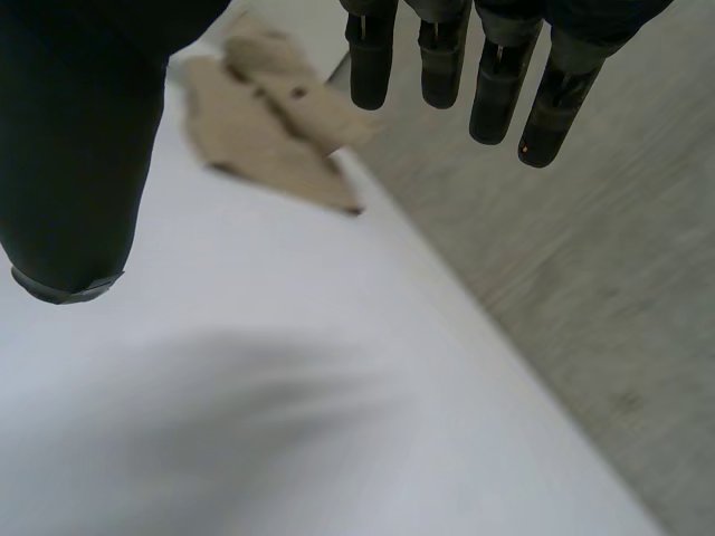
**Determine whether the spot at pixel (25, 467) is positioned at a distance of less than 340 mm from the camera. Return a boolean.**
True

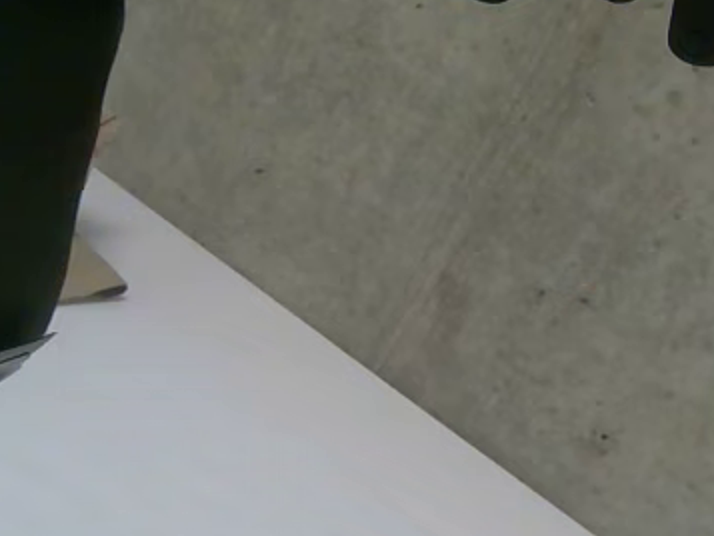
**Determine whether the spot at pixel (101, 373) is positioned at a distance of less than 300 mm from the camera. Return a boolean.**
False

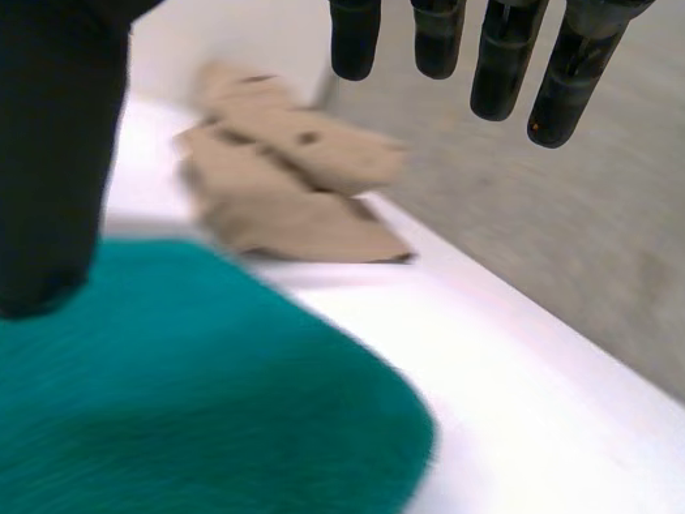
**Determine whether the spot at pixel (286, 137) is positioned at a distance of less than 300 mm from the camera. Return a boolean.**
False

